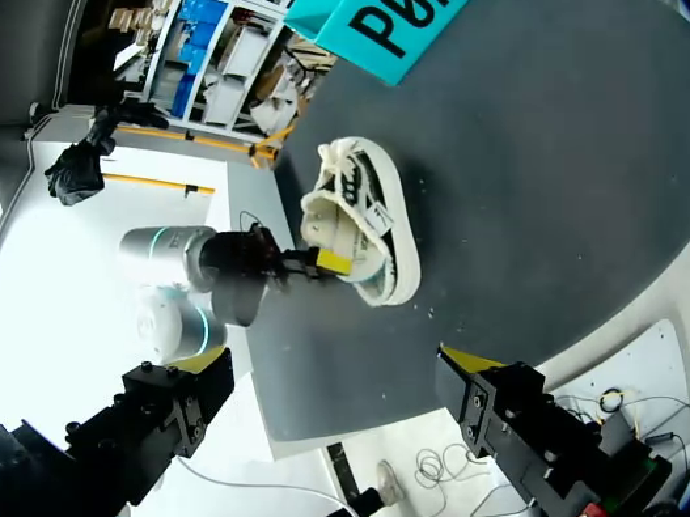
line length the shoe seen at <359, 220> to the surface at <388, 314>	5 inches
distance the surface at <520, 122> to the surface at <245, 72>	87 inches
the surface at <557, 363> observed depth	26 inches
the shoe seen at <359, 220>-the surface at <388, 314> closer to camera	the shoe seen at <359, 220>
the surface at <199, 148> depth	80 inches
